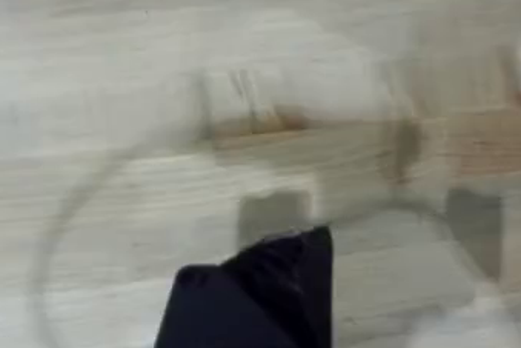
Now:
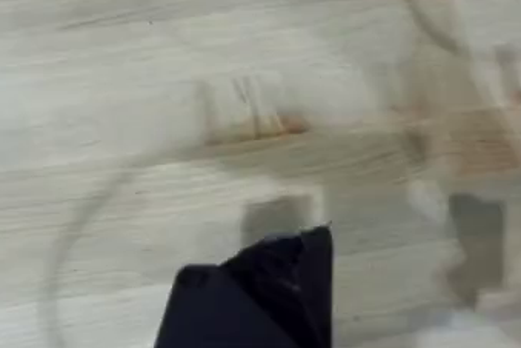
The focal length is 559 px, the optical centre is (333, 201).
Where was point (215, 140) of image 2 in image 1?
[211, 135]
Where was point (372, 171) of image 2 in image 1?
[370, 170]
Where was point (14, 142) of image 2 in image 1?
[4, 131]
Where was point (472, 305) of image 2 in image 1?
[470, 308]
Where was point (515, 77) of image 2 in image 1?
[515, 79]
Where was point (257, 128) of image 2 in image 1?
[253, 123]
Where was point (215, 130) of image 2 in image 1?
[211, 124]
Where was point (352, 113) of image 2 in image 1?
[351, 110]
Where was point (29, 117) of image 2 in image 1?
[20, 106]
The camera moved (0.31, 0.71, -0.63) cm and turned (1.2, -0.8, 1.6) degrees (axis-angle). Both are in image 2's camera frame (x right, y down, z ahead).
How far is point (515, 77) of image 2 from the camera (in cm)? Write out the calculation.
Same point in image 1: (515, 79)
Lens distortion: small
Corrected for the turn = (515, 79) rotated by (-1.2, 0.8, -1.6) degrees = (520, 86)
Disparity in y = 86 - 77 = 9 px, too small to triangulate
Depth ≈ 41.8 cm
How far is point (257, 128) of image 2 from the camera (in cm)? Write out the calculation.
Same point in image 1: (253, 123)
Lens distortion: small
Corrected for the turn = (253, 123) rotated by (-1.2, 0.8, -1.6) degrees = (259, 137)
Disparity in y = 137 - 128 = 9 px, too small to triangulate
Depth ≈ 39.9 cm
